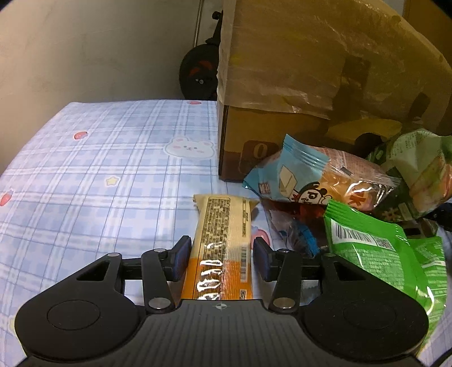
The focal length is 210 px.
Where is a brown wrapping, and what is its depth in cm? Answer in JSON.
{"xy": [336, 60], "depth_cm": 12.7}
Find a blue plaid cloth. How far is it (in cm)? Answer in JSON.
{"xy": [109, 177], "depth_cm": 20.8}
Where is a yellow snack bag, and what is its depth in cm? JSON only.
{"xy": [219, 269], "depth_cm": 11.8}
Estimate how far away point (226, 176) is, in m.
0.216
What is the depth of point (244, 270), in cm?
11.9
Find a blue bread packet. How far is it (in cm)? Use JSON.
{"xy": [289, 175], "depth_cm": 13.4}
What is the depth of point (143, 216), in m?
0.179
